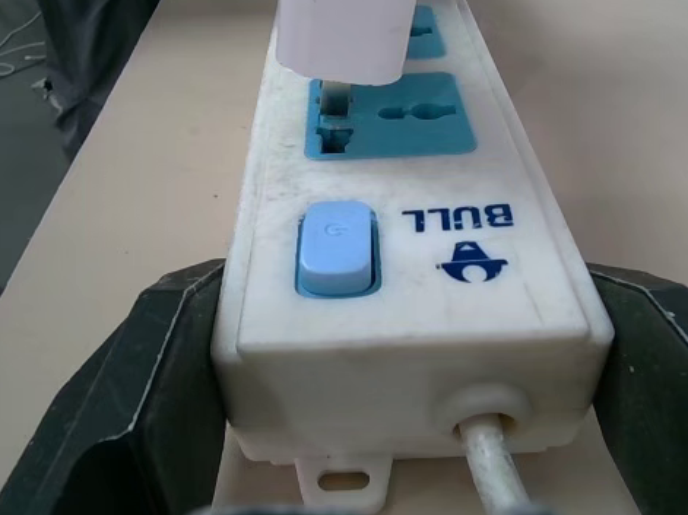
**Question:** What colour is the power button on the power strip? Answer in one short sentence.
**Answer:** The power button is light blue.

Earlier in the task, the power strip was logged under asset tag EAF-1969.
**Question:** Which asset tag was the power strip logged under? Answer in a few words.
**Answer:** Asset tag EAF-1969

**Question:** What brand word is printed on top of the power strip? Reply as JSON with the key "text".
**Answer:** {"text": "BULL"}

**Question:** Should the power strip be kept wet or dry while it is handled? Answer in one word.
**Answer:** Dry

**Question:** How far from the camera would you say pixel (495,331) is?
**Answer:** 3 inches.

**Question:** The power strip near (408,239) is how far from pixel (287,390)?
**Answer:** approx 1 inch

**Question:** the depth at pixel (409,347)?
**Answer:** It's 3 inches away.

